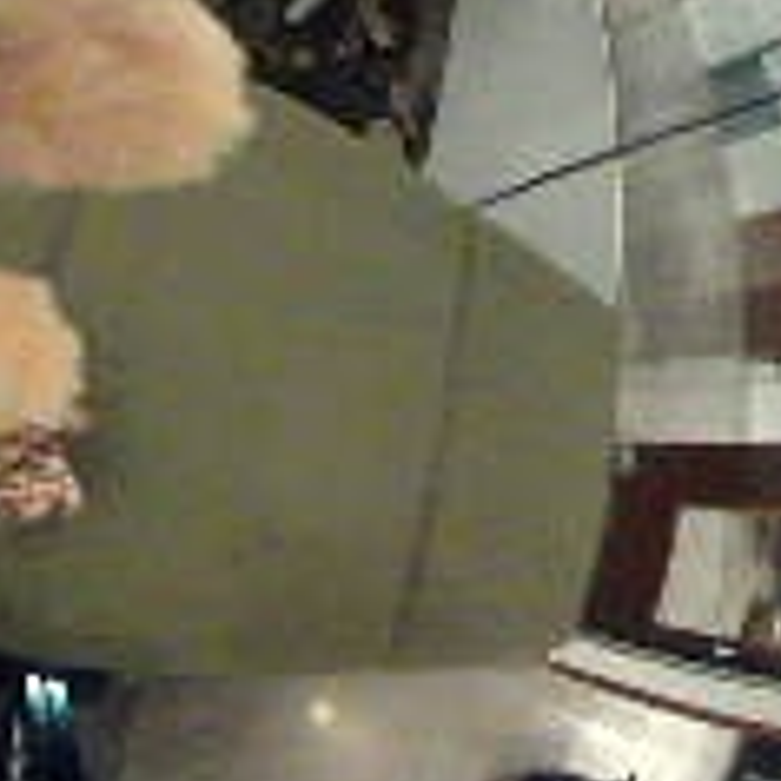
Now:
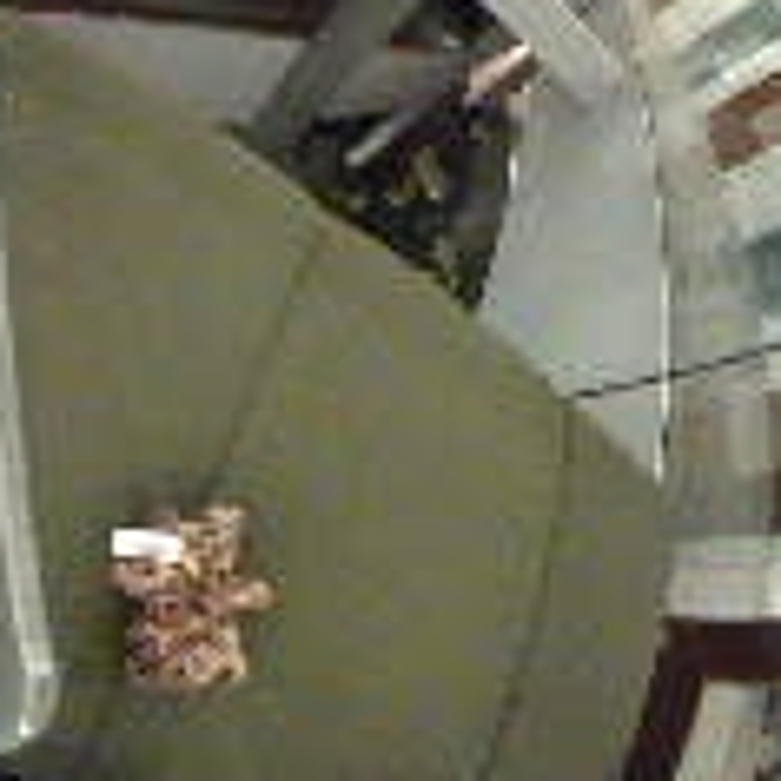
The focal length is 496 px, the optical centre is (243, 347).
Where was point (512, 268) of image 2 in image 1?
[458, 103]
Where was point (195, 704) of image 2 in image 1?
[44, 540]
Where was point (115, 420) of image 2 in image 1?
out of view
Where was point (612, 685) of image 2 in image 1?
[553, 511]
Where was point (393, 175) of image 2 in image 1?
[333, 25]
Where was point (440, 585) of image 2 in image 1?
[314, 405]
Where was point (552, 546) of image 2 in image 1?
[455, 361]
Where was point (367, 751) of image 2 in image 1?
[254, 581]
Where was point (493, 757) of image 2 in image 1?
[412, 588]
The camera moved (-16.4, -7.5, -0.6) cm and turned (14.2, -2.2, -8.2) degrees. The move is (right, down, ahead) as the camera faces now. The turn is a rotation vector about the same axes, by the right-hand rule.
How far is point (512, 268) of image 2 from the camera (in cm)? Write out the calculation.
Same point in image 1: (458, 103)
Lens distortion: too large to triangulate
Estimated depth ≈ 375.1 cm
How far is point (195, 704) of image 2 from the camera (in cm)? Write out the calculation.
Same point in image 1: (44, 540)
Lens distortion: too large to triangulate
Estimated depth ≈ 42.4 cm
